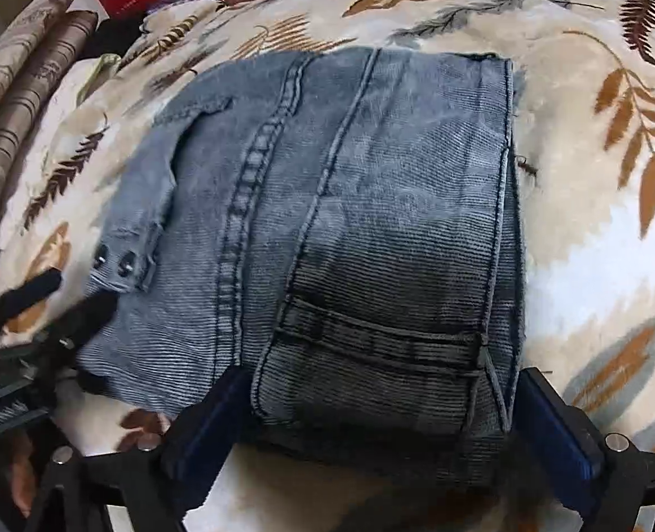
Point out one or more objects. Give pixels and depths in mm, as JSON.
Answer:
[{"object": "pants", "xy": [340, 235], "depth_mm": 117}]

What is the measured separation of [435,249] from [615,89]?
0.487 feet

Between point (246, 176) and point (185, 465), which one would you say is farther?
point (246, 176)

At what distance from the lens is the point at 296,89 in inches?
5.91

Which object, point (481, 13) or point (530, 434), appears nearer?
point (530, 434)

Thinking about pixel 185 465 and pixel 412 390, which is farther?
pixel 412 390

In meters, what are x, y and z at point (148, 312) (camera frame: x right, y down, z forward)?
(-0.077, 0.019, 0.134)

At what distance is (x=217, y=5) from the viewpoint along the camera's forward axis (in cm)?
54.1

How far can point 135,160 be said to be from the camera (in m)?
0.187

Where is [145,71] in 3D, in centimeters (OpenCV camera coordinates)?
(-31.8, -32.1, 45.8)

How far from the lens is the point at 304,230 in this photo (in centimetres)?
12.3

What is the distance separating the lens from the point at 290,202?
128 millimetres

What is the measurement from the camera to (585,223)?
4.42 inches

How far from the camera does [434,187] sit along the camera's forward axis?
114 mm

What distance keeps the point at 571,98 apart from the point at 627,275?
0.096 m

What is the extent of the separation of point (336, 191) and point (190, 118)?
0.373 ft

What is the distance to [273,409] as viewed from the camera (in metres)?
0.104
